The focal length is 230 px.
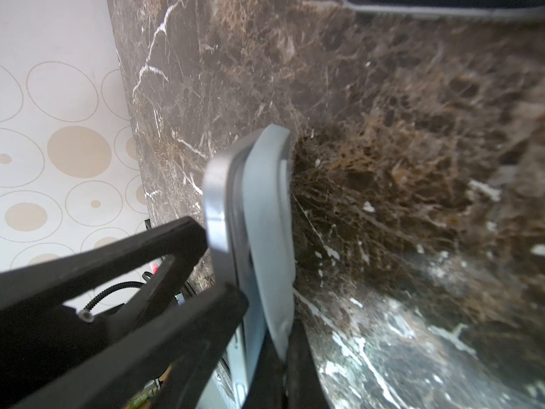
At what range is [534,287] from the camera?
6.1 cm

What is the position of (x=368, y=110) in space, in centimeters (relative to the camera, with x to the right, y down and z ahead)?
(3.9, -3.5, 8.9)

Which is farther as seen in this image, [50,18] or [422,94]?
[50,18]

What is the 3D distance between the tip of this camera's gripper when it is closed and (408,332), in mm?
53

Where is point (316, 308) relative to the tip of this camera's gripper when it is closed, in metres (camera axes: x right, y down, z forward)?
(0.023, 0.011, 0.046)

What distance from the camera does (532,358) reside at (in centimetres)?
6.4

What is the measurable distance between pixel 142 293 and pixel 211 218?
0.238 feet

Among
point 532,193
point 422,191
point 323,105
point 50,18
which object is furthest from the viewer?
point 50,18

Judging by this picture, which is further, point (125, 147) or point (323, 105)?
point (125, 147)

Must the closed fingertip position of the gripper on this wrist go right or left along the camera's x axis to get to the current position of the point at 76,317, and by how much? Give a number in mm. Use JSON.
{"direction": "left", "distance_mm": 83}

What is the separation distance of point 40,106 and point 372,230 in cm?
65.0

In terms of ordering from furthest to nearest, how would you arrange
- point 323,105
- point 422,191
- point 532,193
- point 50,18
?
1. point 50,18
2. point 323,105
3. point 422,191
4. point 532,193

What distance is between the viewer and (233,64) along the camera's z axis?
0.158m

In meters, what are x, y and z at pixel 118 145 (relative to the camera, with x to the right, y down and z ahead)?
(-0.361, -0.131, 0.560)

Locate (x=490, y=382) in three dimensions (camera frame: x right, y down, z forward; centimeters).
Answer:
(7.5, 5.7, 7.4)

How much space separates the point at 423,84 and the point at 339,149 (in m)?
0.039

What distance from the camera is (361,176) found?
3.83 inches

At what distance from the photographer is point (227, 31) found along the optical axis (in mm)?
156

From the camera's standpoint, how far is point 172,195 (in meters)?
0.359

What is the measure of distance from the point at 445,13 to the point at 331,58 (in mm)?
44

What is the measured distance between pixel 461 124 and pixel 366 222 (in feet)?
0.158

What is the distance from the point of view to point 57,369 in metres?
0.093

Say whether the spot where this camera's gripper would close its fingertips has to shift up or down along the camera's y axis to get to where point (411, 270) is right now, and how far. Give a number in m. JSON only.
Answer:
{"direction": "up", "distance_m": 0.025}

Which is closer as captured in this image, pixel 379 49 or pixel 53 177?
pixel 379 49

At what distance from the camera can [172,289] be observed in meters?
0.109

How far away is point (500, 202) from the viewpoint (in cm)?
6.3

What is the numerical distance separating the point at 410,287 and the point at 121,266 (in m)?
0.111
